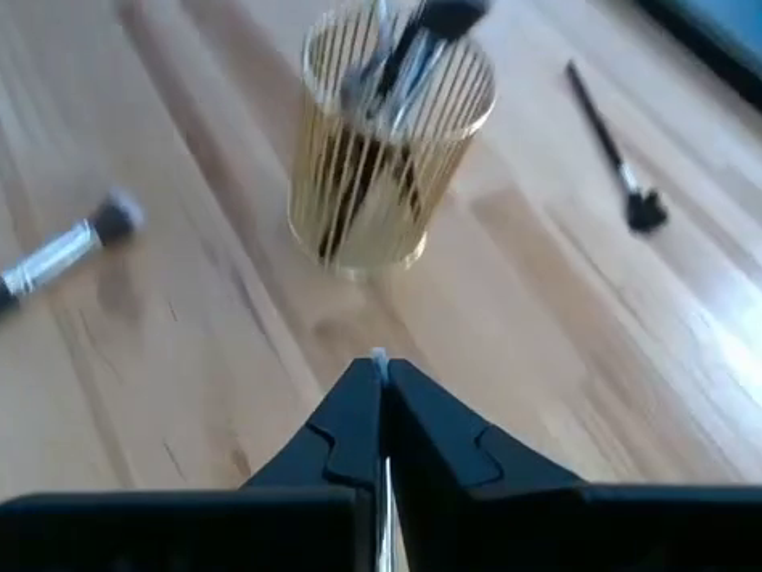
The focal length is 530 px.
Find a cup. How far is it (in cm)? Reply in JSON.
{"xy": [394, 137], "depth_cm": 19.7}
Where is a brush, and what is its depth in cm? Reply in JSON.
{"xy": [396, 73], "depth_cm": 22.7}
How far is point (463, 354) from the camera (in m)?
0.27
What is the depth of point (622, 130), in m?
0.38
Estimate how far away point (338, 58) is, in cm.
22.9
